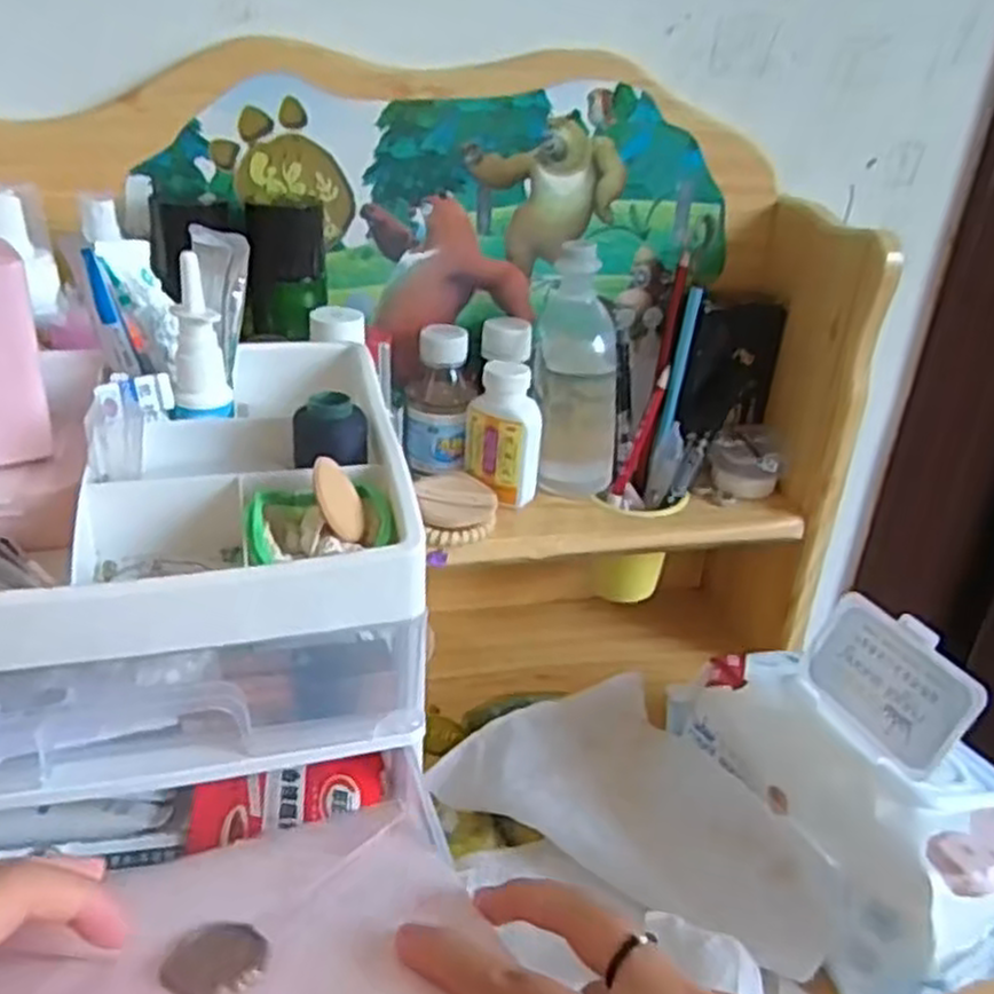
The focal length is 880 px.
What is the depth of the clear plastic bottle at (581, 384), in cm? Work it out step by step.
Opposite edges: (576, 240), (576, 497)
Real span ≈ 15.8 cm
Span in pixels = 497 − 240 = 257 px
Depth = focal length × real span ÷ span in pixels = 880 × 15.8 ÷ 257 = 54.1 cm
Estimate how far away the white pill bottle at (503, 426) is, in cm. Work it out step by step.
Opposite edges: (517, 362), (503, 506)
Real span ≈ 8.8 cm
Span in pixels = √((517 − 503)² + (506 − 362)²) = 145 px
Depth = focal length × real span ÷ span in pixels = 880 × 8.8 ÷ 145 = 53.4 cm
